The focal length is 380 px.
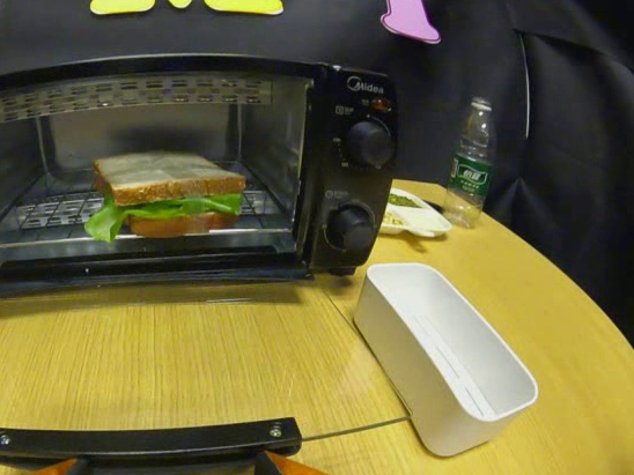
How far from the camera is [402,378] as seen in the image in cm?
20.1

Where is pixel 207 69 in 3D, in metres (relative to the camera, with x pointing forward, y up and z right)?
(0.183, 0.109, -0.050)

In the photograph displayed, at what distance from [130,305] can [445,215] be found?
1.382 ft

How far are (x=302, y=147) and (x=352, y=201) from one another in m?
0.05

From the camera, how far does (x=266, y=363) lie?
209 mm

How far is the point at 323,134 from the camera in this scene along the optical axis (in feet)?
0.74

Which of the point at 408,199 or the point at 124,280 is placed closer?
the point at 124,280

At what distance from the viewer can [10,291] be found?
19.3cm

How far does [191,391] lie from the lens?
175 millimetres

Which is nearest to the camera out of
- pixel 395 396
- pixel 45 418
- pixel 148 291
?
pixel 45 418

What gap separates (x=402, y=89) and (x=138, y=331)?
2.242 ft

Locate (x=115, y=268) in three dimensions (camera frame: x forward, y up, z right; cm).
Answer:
(22.4, -2.2, -13.6)

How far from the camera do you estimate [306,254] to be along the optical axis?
271mm

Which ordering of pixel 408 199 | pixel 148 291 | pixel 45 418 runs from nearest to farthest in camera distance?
pixel 45 418, pixel 148 291, pixel 408 199

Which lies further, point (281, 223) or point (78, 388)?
point (281, 223)

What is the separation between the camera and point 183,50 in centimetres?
49.3

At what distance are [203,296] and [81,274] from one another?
0.298 feet

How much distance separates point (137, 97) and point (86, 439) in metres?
0.27

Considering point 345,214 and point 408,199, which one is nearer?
point 345,214

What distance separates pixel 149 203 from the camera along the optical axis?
8.82 inches

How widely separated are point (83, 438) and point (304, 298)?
0.646 feet

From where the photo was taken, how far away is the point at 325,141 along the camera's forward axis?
0.748 feet

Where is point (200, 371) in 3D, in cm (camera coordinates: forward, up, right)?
(19.0, -8.7, -6.4)
